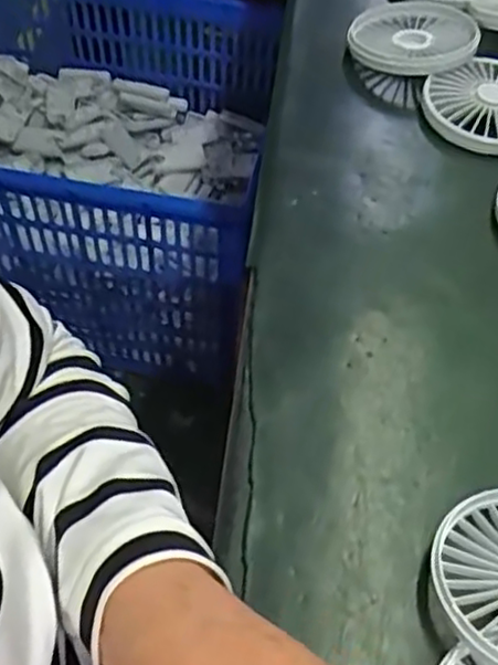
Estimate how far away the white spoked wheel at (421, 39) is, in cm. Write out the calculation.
Edges: (346, 39), (480, 39)
Real size: about 9.2 cm
Size in pixels = 480 - 346 = 134 px
Focal length: about 730 px
Distance from the camera = focal length * real size / size in pixels = 730 * 9.2 / 134 = 50.1 cm
